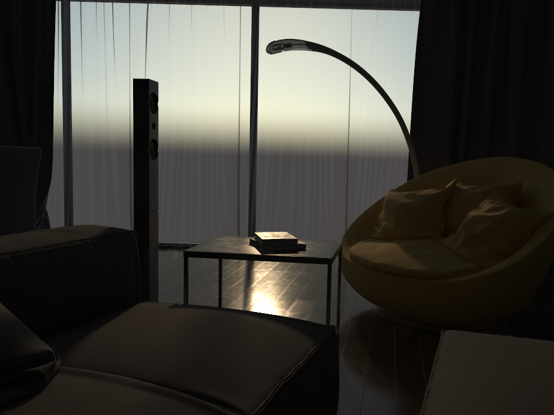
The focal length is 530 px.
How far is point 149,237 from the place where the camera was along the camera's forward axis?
2.41m

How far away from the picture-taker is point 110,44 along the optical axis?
17.8ft

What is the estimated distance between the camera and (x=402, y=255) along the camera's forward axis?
117 inches

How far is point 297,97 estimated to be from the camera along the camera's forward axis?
17.4ft

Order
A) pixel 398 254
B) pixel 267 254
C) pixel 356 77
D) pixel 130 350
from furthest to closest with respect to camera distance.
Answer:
pixel 356 77 → pixel 398 254 → pixel 267 254 → pixel 130 350

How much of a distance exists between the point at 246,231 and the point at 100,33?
7.97 ft

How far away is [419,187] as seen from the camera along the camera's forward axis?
380 cm

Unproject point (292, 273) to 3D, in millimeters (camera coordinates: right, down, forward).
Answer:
(127, 547, 4382)

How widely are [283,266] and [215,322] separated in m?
3.06

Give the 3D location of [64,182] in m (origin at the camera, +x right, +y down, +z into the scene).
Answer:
(-2.14, -0.26, 5.62)

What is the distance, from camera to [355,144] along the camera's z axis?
5251mm

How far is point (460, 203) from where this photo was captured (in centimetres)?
324

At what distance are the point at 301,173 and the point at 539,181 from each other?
2.61 metres

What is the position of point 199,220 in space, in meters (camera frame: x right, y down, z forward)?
(-0.78, 0.13, 5.49)

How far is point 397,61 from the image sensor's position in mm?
5117

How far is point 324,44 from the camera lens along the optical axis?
17.1ft

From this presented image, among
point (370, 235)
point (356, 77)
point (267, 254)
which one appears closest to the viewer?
point (267, 254)

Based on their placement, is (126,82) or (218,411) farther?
(126,82)

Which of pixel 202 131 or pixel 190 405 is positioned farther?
pixel 202 131

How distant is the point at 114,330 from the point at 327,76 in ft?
13.4

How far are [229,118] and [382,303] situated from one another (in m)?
2.94

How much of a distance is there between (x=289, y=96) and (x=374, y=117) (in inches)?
34.1
